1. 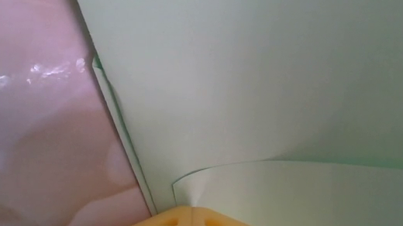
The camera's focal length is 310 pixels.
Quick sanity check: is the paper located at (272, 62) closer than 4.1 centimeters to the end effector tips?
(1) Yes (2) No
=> (2) No
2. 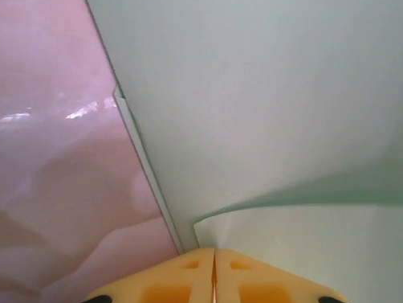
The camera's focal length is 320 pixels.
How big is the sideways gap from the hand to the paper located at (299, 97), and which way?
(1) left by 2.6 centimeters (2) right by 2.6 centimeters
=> (2) right by 2.6 centimeters
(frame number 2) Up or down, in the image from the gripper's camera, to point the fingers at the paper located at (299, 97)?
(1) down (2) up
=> (2) up
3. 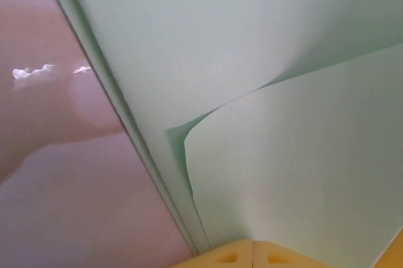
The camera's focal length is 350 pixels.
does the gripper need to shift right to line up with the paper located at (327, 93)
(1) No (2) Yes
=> (2) Yes
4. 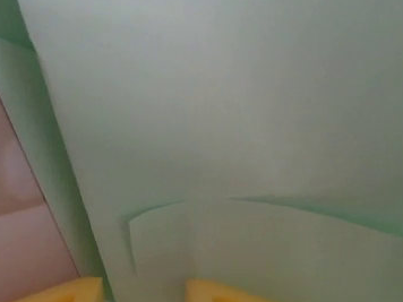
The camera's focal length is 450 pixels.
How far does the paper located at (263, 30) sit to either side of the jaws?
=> right by 1.9 centimeters
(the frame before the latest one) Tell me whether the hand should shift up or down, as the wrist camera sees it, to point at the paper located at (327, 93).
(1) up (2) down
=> (1) up
